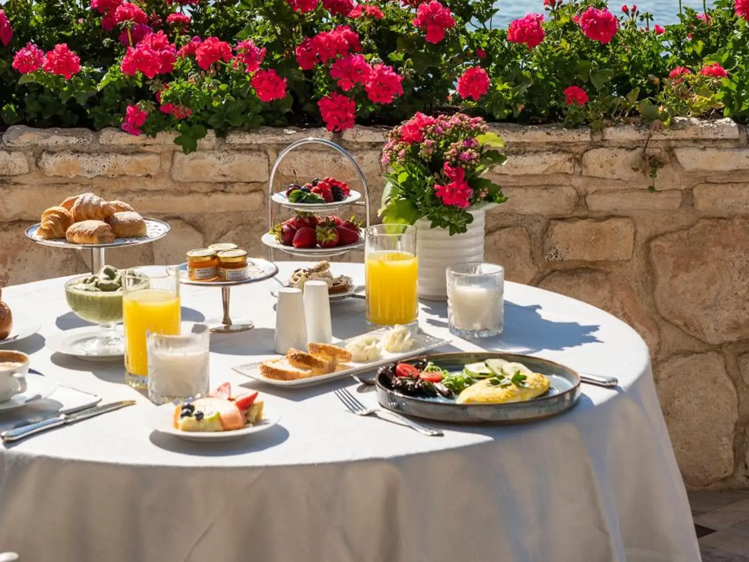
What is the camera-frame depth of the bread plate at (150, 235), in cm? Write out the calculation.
Opposite edges: (24, 235), (171, 227)
Real size across the line of sight: about 26.7 cm
Apparent size = sqrt((171 - 24)^2 + (235 - 227)^2) = 147 px
Focal length: about 1340 px
Depth = focal length * real size / apparent size = 1340 * 26.7 / 147 = 243.4 cm
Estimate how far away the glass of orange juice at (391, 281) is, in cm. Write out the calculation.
Opposite edges: (391, 224), (391, 326)
Real size across the line of sight: about 17.4 cm
Apparent size = 326 - 224 = 102 px
Depth = focal length * real size / apparent size = 1340 * 17.4 / 102 = 228.6 cm
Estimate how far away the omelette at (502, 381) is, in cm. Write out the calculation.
Opposite edges: (463, 388), (549, 388)
Real size across the line of sight: about 12.0 cm
Apparent size = 549 - 463 = 86 px
Depth = focal length * real size / apparent size = 1340 * 12.0 / 86 = 187.0 cm
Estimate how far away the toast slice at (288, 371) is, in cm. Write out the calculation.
Opposite edges: (258, 364), (309, 377)
Real size across the line of sight: about 7.8 cm
Apparent size = sqrt((309 - 258)^2 + (377 - 364)^2) = 53 px
Depth = focal length * real size / apparent size = 1340 * 7.8 / 53 = 197.2 cm
